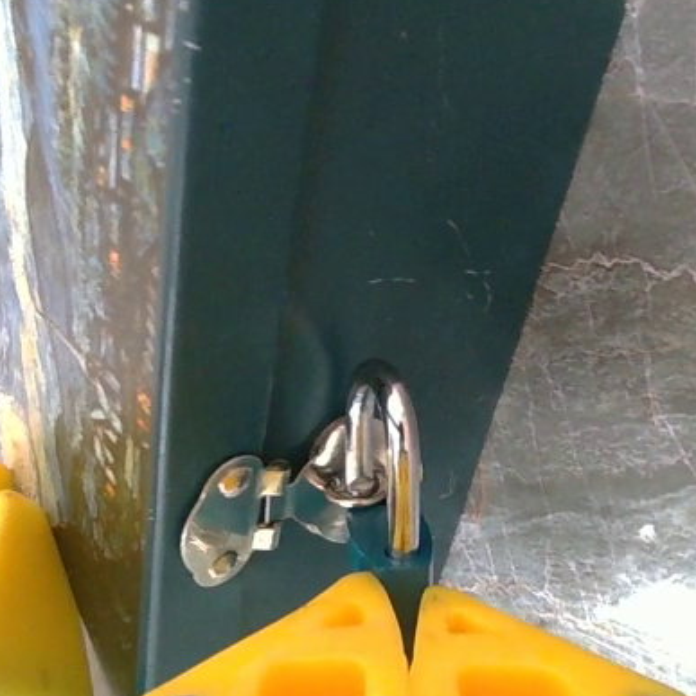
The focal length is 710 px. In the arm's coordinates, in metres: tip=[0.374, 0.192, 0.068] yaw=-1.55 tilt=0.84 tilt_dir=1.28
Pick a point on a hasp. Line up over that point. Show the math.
Hasp: pixel (241, 517)
Going straight down, the gripper lands at: (622, 509)
Gap right in the picture ≈ -0.025 m
Gap up in the picture ≈ 0.010 m
Picture right, in the arm's axes = (cos(yaw), sin(yaw)) = (cos(-1.55), sin(-1.55)) = (0.021, -1.000)
Picture up, in the arm's axes = (-sin(yaw), cos(yaw)) = (1.000, 0.021)
Move = gap right × picture right + gap up × picture up = -0.025 × (0.021, -1.000) + 0.010 × (1.000, 0.021) = (0.009, 0.025) m
Target = tip + move = (0.374, 0.192) + (0.009, 0.025) = (0.383, 0.217) m
Length of the move = √(0.009² + 0.025²) = 0.027 m
Lined up already (within 0.02 m)? 0.027 ≥ 0.02, so no
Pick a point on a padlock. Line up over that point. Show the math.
Padlock: pixel (400, 459)
Going straight down, the gripper lands at: (622, 509)
Gap right in the picture ≈ -0.009 m
Gap up in the picture ≈ 0.019 m
Picture right, in the arm's axes = (cos(yaw), sin(yaw)) = (cos(-1.55), sin(-1.55)) = (0.021, -1.000)
Picture up, in the arm's axes = (-sin(yaw), cos(yaw)) = (1.000, 0.021)
Move = gap right × picture right + gap up × picture up = -0.009 × (0.021, -1.000) + 0.019 × (1.000, 0.021) = (0.019, 0.009) m
Target = tip + move = (0.374, 0.192) + (0.019, 0.009) = (0.393, 0.201) m
Length of the move = √(0.019² + 0.009²) = 0.021 m
Lined up already (within 0.02 m)? 0.021 ≥ 0.02, so no
